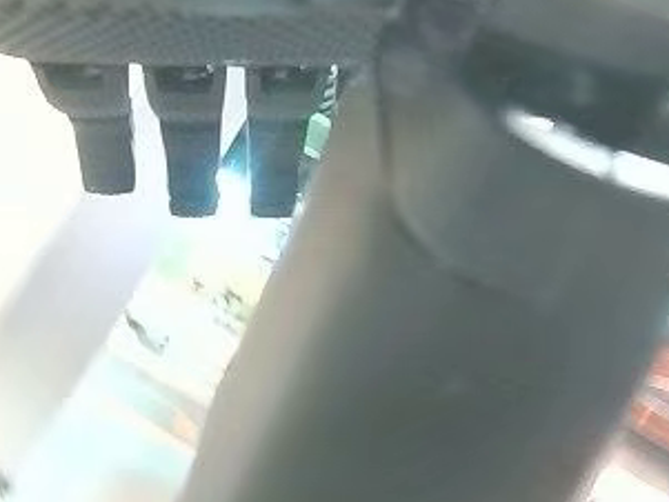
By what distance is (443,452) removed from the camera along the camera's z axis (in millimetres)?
70

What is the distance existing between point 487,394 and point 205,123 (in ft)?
0.30

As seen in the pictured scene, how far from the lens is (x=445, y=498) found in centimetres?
7.3

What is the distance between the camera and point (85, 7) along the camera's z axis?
0.07 m

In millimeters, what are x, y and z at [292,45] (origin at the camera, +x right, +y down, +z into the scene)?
(-5, -24, 79)

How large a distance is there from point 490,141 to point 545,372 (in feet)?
0.07

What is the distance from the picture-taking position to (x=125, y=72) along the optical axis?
0.389 feet

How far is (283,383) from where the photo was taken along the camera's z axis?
7.5 cm

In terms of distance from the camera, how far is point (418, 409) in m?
0.07

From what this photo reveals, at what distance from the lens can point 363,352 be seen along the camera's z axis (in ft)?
0.22

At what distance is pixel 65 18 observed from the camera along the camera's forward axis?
72mm

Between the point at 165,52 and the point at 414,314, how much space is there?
4.6 cm

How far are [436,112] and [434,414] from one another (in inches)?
1.14

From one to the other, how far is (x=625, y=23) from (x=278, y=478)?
2.29 inches

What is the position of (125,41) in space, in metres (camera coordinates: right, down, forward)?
(-0.025, -0.025, 0.079)

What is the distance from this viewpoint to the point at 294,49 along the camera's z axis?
0.267 feet

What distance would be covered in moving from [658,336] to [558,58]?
2.7 cm

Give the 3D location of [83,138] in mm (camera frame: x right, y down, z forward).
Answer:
(-52, -23, 135)
